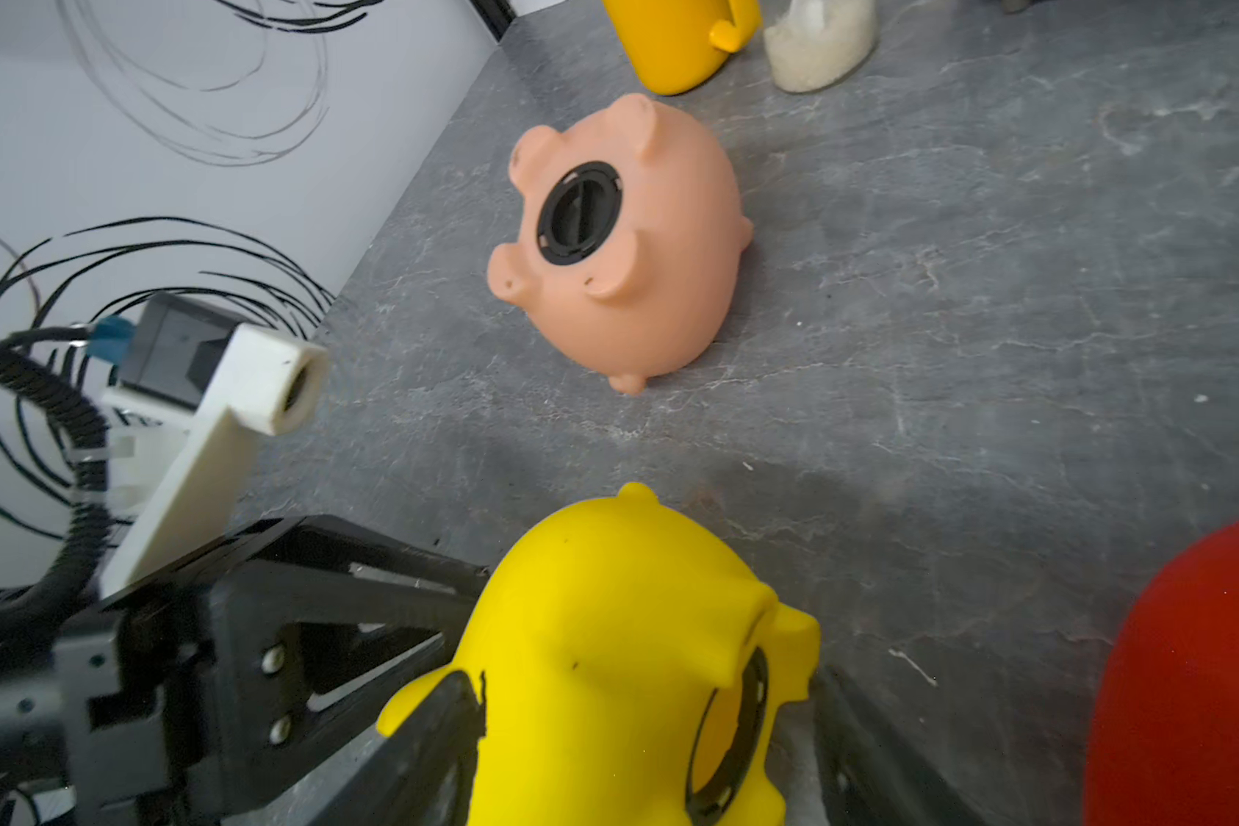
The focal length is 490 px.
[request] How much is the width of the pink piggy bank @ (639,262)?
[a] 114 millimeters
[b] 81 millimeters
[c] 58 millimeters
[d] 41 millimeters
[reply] a
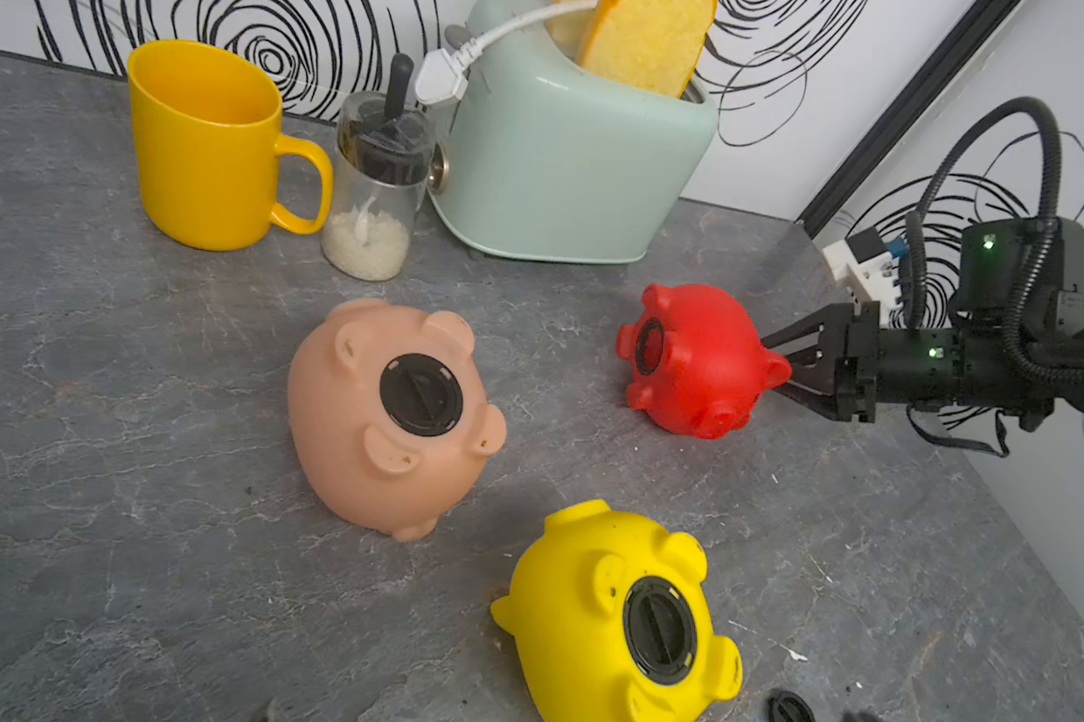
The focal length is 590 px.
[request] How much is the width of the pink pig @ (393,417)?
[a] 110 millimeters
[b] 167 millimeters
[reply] a
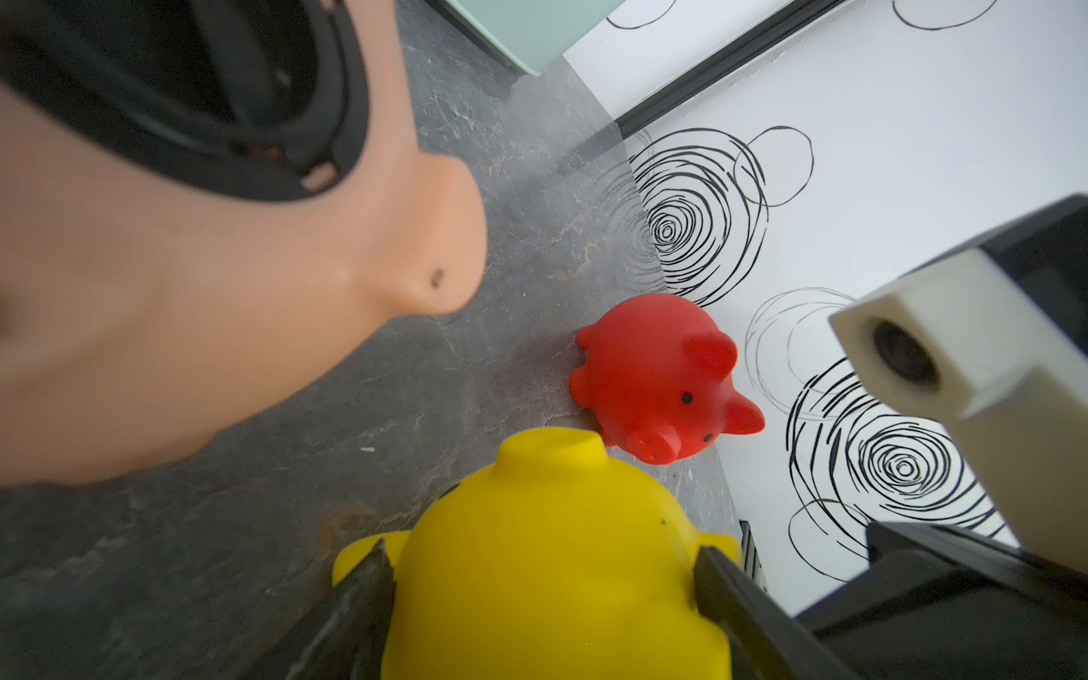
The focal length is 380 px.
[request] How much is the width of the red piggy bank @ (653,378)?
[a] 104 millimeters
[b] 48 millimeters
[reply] a
